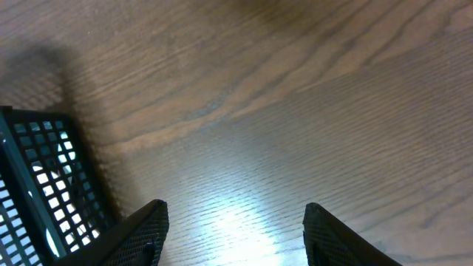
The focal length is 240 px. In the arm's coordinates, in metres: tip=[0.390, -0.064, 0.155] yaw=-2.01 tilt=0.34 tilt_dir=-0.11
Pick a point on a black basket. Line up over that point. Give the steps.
Black basket: pixel (53, 187)
Where the gripper would land: (252, 148)
Gap right in the image ≈ -0.181 m
Gap up in the image ≈ -0.032 m
Image right, in the arm's axes = (cos(yaw), sin(yaw)) = (cos(-2.01), sin(-2.01)) = (-0.425, -0.905)
Image up, in the arm's axes = (-sin(yaw), cos(yaw)) = (0.905, -0.425)
Move = gap right × image right + gap up × image up = -0.181 × (-0.425, -0.905) + (-0.032) × (0.905, -0.425) = (0.048, 0.177) m
Target = tip + move = (0.390, -0.064) + (0.048, 0.177) = (0.438, 0.113) m
Length of the move = √(0.048² + 0.177²) = 0.183 m
Already lined up (within 0.02 m)? 0.183 ≥ 0.02, so no
